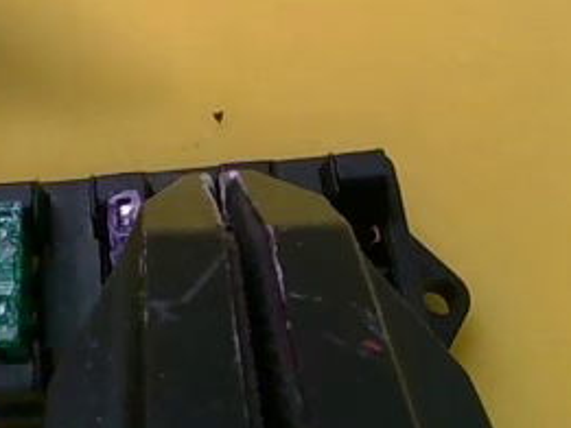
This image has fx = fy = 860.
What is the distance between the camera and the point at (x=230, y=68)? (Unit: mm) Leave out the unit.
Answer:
160
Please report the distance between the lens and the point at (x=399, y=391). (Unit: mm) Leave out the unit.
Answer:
66
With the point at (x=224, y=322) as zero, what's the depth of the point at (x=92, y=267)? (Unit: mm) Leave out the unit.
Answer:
60
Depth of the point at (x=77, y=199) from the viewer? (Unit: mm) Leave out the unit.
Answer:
133
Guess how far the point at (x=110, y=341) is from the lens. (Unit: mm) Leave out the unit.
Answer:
67
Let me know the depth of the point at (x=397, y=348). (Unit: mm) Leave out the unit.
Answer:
69
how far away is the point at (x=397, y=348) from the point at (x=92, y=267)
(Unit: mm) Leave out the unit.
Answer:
70
